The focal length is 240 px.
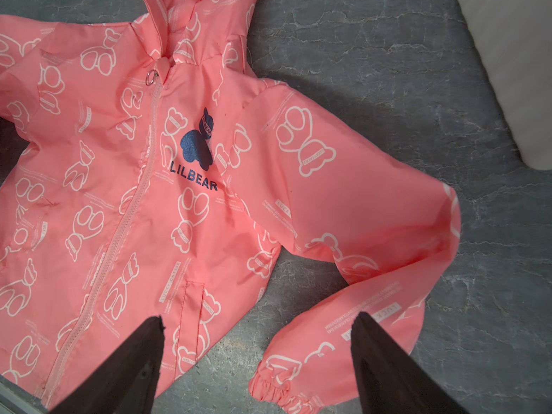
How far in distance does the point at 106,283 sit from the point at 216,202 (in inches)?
6.47

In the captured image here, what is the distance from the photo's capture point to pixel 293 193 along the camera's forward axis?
0.211m

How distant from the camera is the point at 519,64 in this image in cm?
23.5

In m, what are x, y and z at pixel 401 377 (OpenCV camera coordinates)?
(0.034, 0.044, 0.070)

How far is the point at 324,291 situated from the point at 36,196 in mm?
398

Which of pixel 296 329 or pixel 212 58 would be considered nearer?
pixel 296 329

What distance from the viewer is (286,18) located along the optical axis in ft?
1.037

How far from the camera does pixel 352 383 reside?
198 mm

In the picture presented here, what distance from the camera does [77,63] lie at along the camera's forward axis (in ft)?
0.911

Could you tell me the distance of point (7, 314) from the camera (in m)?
0.274

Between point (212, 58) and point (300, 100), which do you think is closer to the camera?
point (300, 100)

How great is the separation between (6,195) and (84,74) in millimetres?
200

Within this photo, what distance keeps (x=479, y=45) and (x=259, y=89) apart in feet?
0.796

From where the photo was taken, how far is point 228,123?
24.3cm

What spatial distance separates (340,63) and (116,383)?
339 mm

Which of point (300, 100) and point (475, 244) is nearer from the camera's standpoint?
point (300, 100)

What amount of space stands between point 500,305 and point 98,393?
1.044 ft

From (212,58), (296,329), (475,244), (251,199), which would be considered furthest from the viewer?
(212,58)

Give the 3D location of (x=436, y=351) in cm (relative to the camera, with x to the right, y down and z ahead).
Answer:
(15.0, 12.8, 24.3)

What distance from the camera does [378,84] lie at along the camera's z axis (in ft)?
0.951

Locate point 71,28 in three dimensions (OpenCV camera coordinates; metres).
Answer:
(-0.276, -0.224, 0.290)

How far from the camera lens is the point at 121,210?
28.6cm

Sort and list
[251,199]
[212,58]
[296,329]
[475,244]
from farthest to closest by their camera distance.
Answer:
[212,58], [475,244], [251,199], [296,329]
